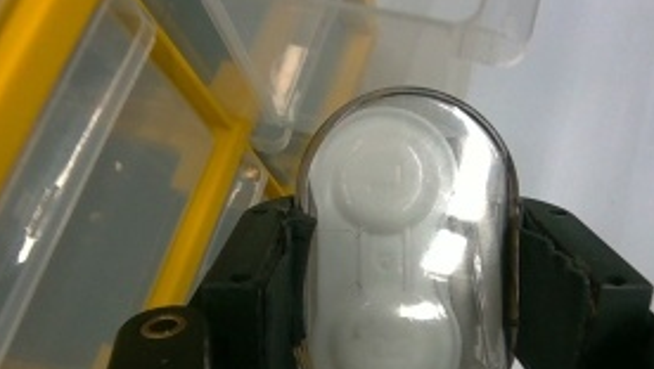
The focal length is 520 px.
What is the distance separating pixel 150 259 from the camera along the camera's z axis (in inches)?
7.21

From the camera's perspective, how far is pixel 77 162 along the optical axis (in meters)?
0.129

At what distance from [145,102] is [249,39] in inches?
1.61

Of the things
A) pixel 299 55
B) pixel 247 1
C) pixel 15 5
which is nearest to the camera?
pixel 15 5

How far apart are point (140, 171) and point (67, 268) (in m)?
0.038

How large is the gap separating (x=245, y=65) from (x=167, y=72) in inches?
1.01

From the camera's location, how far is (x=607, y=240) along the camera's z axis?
0.279 meters

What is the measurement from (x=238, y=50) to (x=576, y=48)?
257 mm

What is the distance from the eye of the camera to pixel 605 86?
31.4 cm

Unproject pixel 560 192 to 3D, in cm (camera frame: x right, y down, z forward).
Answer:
(13.7, 0.5, 29.4)

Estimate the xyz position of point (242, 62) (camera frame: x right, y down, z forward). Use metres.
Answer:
(-0.025, -0.037, 0.162)

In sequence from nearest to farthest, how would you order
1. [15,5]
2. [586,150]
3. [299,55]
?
1. [15,5]
2. [299,55]
3. [586,150]

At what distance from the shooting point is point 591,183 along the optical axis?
0.293 meters

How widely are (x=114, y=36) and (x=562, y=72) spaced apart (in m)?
0.279

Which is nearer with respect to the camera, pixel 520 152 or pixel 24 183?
pixel 24 183

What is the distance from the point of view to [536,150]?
0.306m

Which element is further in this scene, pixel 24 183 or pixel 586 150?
pixel 586 150

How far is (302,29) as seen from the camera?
0.146 meters

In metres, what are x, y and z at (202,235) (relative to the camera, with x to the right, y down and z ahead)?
(-0.047, 0.020, 0.197)

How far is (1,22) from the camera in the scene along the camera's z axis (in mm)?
116

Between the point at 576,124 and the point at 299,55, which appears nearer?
the point at 299,55

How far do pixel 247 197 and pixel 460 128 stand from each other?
0.479 ft

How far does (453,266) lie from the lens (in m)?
0.081
